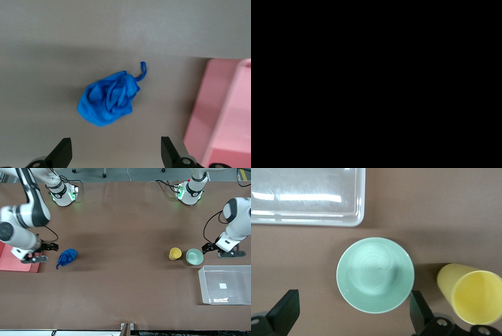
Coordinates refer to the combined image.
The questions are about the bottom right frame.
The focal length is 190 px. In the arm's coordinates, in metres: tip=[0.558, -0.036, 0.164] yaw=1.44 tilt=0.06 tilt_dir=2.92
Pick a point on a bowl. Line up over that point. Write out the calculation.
Bowl: pixel (375, 274)
Where the gripper would land: (360, 263)
Error right in the image ≈ 0.026 m
Error up in the image ≈ -0.020 m
Image right, in the arm's axes = (cos(yaw), sin(yaw)) = (cos(1.44), sin(1.44)) = (0.130, 0.991)
Image up, in the arm's axes = (-sin(yaw), cos(yaw)) = (-0.991, 0.130)
Move = error right · image right + error up · image up = 0.026 · (0.130, 0.991) + (-0.020) · (-0.991, 0.130) = (0.023, 0.023) m
New position = tip + move = (0.558, -0.036) + (0.023, 0.023) = (0.581, -0.013) m
Length of the move = √(0.023² + 0.023²) = 0.033 m
Already lined up (within 0.02 m)? 0.033 ≥ 0.02, so no
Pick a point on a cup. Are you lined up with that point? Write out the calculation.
Cup: pixel (473, 292)
Where the gripper would land: (360, 263)
Error right in the image ≈ 0.181 m
Error up in the image ≈ -0.045 m
Image right, in the arm's axes = (cos(yaw), sin(yaw)) = (cos(1.44), sin(1.44)) = (0.130, 0.991)
Image up, in the arm's axes = (-sin(yaw), cos(yaw)) = (-0.991, 0.130)
Move = error right · image right + error up · image up = 0.181 · (0.130, 0.991) + (-0.045) · (-0.991, 0.130) = (0.068, 0.174) m
New position = tip + move = (0.558, -0.036) + (0.068, 0.174) = (0.626, 0.138) m
Length of the move = √(0.068² + 0.174²) = 0.187 m
Lined up (within 0.02 m)? 0.187 ≥ 0.02, so no
